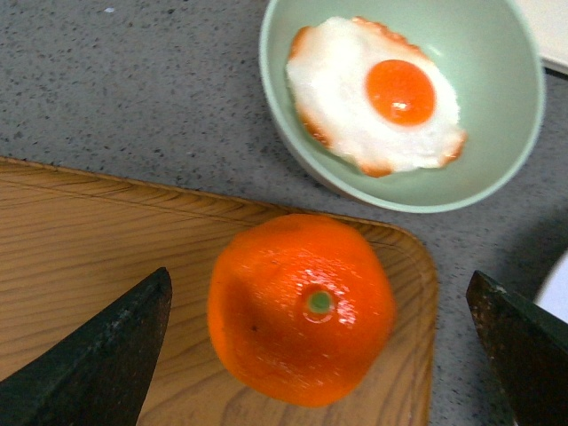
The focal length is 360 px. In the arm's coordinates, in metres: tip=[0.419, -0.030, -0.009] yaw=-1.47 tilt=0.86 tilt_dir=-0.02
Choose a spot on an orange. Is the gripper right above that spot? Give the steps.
Orange: pixel (301, 306)
Going straight down, the gripper lands at: (309, 288)
Gap right in the image ≈ -0.003 m
Gap up in the image ≈ -0.006 m
Image right, in the arm's axes = (cos(yaw), sin(yaw)) = (cos(-1.47), sin(-1.47)) = (0.101, -0.995)
Image up, in the arm's axes = (-sin(yaw), cos(yaw)) = (0.995, 0.101)
Move = gap right × image right + gap up × image up = -0.003 × (0.101, -0.995) + (-0.006) × (0.995, 0.101) = (-0.006, 0.002) m
Target = tip + move = (0.419, -0.030) + (-0.006, 0.002) = (0.413, -0.028) m
Length of the move = √((-0.006)² + 0.002²) = 0.006 m
Lined up (within 0.02 m)? 0.006 < 0.02, so yes
